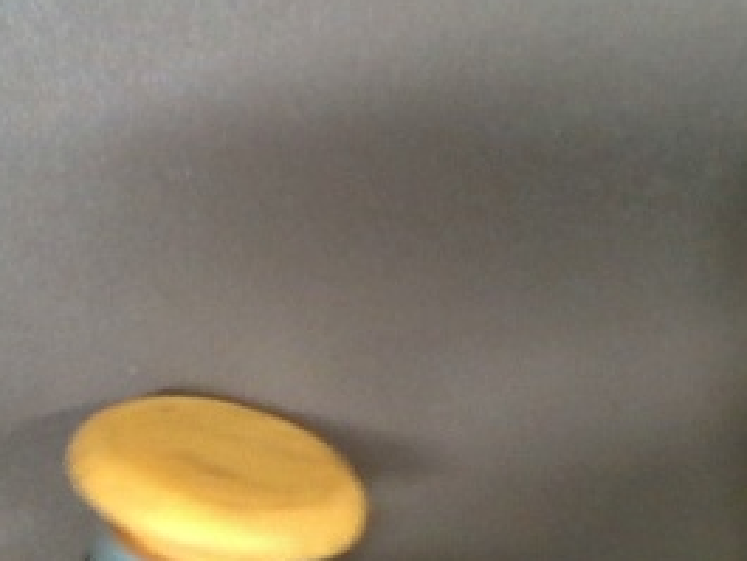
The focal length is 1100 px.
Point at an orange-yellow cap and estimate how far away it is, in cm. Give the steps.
Location: (218, 489)
Edges: (77, 487), (362, 487)
Span in pixels = 362 - 77 = 285 px
Real span ≈ 3.8 cm
Depth = focal length · real span / span in pixels = 1100 · 3.8 / 285 = 14.7 cm
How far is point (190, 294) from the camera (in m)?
0.16
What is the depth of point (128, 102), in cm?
15.2
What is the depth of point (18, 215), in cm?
15.6
